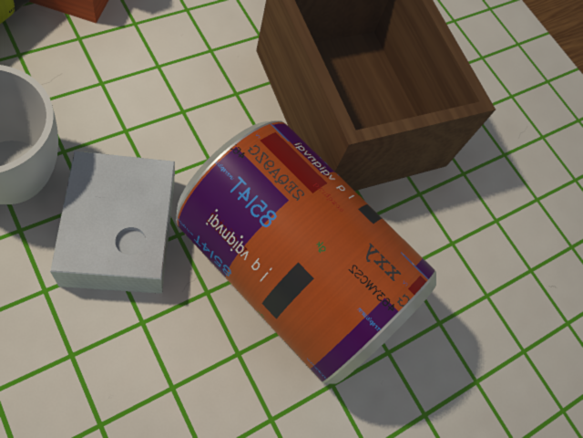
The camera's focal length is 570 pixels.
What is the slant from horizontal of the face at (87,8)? 90°
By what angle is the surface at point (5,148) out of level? 0°
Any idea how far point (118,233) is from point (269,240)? 8.2 centimetres
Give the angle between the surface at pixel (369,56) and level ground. 0°
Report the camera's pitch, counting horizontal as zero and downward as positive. 63°
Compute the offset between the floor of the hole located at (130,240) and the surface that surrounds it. 0.3 centimetres
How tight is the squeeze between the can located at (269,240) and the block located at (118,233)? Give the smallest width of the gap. 0.6 centimetres
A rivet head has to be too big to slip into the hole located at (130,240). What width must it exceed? 1.5 centimetres
